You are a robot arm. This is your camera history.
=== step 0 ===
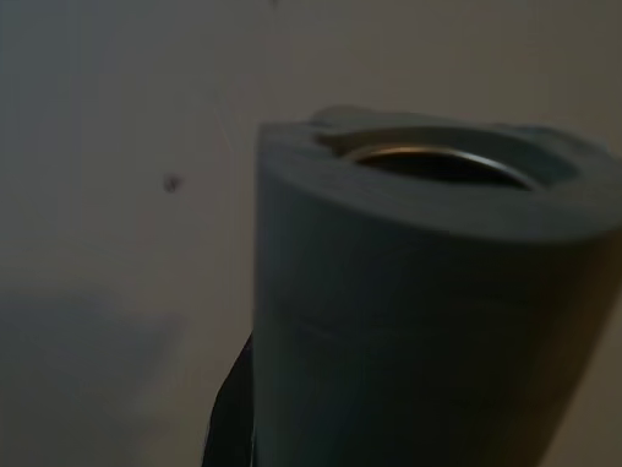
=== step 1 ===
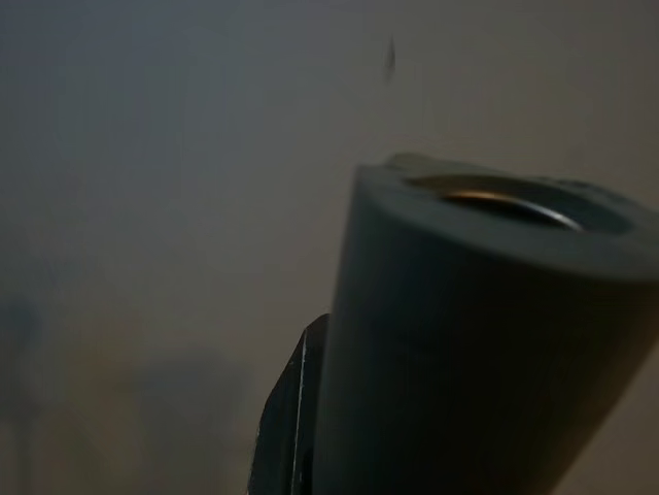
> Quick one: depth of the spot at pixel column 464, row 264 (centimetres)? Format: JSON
{"value_cm": 10.3}
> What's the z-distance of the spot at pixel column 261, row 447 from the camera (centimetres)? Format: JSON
{"value_cm": 7.0}
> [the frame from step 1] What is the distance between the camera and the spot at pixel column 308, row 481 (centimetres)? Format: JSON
{"value_cm": 6.7}
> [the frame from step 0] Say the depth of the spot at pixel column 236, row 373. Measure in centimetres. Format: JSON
{"value_cm": 7.3}
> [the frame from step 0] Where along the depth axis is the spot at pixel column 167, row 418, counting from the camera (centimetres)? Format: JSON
{"value_cm": 30.2}
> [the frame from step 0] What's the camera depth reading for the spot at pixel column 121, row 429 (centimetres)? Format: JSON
{"value_cm": 31.2}
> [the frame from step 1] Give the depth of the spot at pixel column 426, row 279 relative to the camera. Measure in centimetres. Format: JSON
{"value_cm": 9.6}
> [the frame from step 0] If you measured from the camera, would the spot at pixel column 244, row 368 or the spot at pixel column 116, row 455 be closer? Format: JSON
{"value": "spot at pixel column 244, row 368"}
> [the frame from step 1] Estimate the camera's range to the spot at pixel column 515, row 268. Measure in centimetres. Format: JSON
{"value_cm": 11.2}
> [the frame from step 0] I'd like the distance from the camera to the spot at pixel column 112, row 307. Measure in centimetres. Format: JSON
{"value_cm": 26.7}
